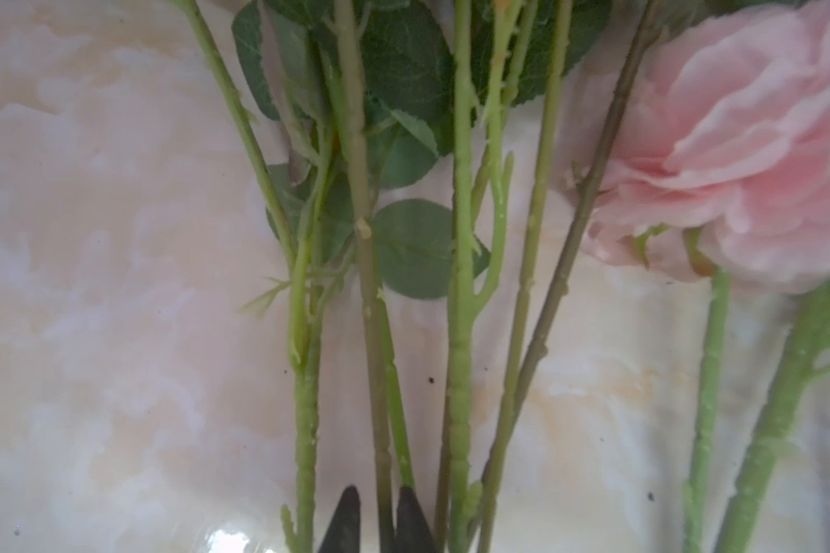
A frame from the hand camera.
Query: Trimming the picture strip by strip from its bottom, does the pink peony at x=747, y=156 survive longer than the stem at x=696, y=488?
Result: Yes.
Query: If this image loads line by line from the bottom up, which of the stem at x=696, y=488 or the pink peony at x=747, y=156 appears on screen first?
Result: The stem.
Query: To protect a centred gripper from the stem at x=696, y=488, on which side should a bumper pad go, left or right?
Result: Right.
